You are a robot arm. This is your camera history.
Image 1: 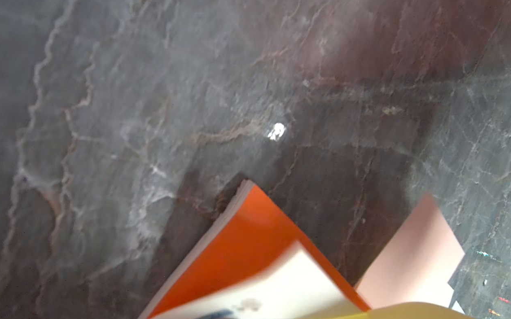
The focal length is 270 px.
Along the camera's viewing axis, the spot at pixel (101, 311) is 74 mm out.
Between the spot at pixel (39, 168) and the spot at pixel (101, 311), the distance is 42 mm.
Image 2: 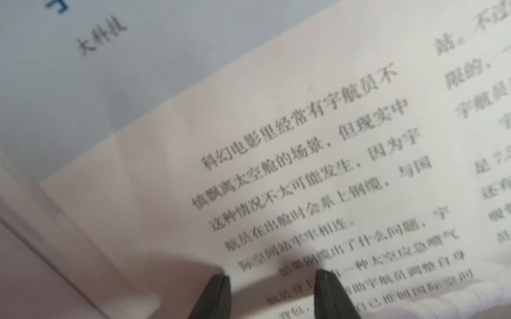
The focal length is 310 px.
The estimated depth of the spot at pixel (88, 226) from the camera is 87 mm.
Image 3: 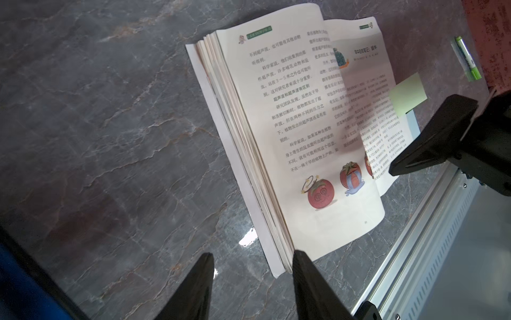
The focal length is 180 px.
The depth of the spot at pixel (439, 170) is 390 mm.
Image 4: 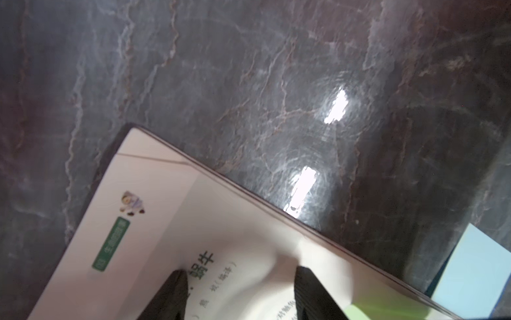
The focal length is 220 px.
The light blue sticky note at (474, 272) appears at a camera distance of 144 mm.
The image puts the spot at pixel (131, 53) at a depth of 78 mm.
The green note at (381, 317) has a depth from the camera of 127 mm.
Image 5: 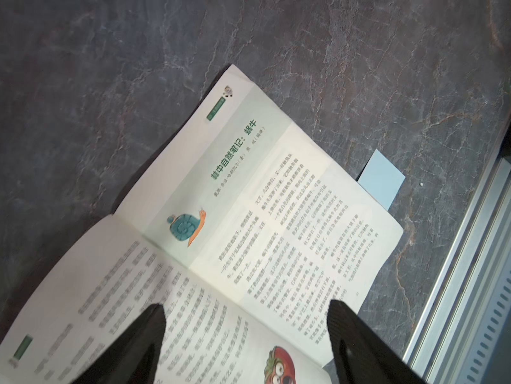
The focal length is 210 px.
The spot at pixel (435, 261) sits 280 mm from the camera.
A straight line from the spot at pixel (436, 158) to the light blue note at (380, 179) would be 88 mm long.
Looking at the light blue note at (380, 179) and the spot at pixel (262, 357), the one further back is the light blue note at (380, 179).
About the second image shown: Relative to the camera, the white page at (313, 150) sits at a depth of 77 mm.
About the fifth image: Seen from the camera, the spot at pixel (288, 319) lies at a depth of 226 mm.
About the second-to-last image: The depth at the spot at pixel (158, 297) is 75 mm.
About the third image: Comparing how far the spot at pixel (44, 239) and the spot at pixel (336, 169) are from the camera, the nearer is the spot at pixel (44, 239).
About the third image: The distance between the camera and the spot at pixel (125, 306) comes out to 148 mm.
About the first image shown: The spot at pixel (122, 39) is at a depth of 72 mm.
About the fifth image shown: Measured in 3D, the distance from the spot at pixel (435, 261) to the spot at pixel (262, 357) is 244 mm.
